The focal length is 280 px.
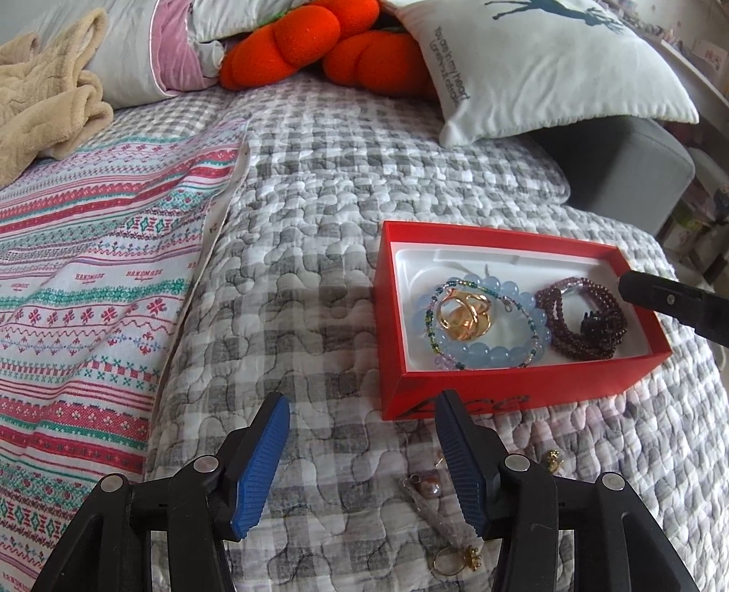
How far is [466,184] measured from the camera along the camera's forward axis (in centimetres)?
33.3

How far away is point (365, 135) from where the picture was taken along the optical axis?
39.6cm

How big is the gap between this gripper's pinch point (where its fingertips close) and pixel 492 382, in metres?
0.057

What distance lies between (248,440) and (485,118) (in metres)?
0.429

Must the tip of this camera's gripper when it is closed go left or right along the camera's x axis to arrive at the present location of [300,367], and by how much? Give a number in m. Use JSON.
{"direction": "left", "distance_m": 0.037}

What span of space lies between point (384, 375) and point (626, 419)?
182mm

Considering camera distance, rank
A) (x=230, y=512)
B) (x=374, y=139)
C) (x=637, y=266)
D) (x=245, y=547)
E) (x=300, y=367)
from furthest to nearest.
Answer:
(x=374, y=139) → (x=637, y=266) → (x=300, y=367) → (x=245, y=547) → (x=230, y=512)

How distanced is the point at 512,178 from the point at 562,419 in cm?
31.6

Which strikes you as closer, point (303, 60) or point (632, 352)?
point (632, 352)

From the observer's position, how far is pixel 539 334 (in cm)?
16.4

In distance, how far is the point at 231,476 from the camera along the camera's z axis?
70mm

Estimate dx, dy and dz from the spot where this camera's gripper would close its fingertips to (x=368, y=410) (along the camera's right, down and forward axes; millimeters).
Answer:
(2, 21, 45)

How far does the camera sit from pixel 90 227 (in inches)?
12.04

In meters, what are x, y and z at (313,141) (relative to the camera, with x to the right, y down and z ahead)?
(-0.064, -0.202, 0.375)

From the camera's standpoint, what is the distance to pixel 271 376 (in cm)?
18.2

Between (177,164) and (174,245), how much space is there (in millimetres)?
161

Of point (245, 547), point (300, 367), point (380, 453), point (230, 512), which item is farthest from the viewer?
point (300, 367)

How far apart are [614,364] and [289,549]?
0.188 meters

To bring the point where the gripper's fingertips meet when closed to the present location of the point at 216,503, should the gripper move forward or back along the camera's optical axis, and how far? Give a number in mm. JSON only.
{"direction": "back", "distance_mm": 66}

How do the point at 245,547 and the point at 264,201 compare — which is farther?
the point at 264,201

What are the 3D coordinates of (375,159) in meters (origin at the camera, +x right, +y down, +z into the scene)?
(0.011, -0.169, 0.362)

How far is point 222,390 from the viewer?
17.6 cm

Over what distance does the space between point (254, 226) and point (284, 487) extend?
0.201 m

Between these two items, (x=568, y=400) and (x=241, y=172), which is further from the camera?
(x=241, y=172)

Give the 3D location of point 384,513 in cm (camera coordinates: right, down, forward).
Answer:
(0.9, 10.0, 14.0)

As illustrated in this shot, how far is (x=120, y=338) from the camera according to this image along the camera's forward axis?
0.212 metres

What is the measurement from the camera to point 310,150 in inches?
14.39
